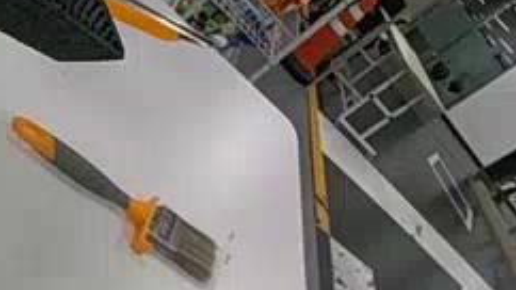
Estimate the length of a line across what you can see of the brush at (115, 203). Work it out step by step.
Physical size ≈ 21.7 cm
Edge pixels: (16, 131), (211, 272)
Apparent size = √((211 - 16)² + (272 - 131)²) = 241 px
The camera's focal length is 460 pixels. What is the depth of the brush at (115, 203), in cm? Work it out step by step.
Distance from the camera = focal length · physical size / apparent size = 460 · 21.7 / 241 = 41.4 cm
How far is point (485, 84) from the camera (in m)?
6.913
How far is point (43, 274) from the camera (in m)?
0.346
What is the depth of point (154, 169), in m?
0.513
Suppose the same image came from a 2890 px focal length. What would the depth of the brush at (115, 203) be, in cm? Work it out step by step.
Distance from the camera = focal length · physical size / apparent size = 2890 · 21.7 / 241 = 260.2 cm
